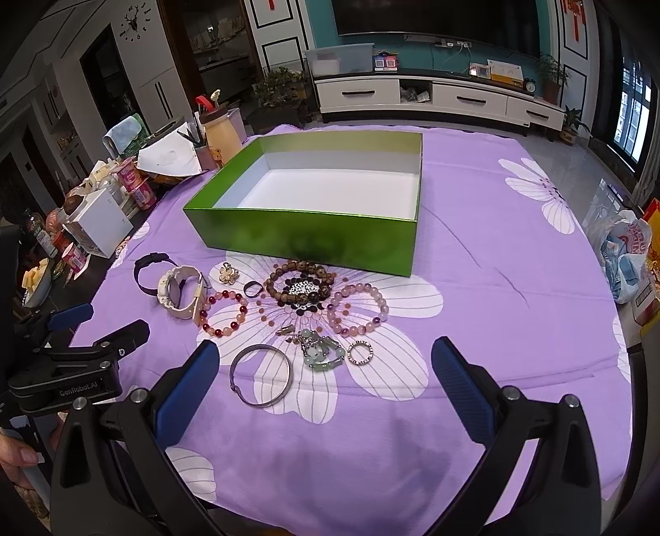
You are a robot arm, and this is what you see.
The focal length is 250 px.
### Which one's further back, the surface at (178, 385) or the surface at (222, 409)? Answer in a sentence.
From the camera's viewpoint, the farther of the surface at (178, 385) and the surface at (222, 409) is the surface at (222, 409).

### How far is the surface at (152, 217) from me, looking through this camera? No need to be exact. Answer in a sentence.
Judging by eye, the surface at (152, 217) is 44 centimeters from the camera.

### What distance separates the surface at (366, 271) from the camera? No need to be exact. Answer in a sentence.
From where the picture was taken, the surface at (366, 271) is about 26 centimeters away.

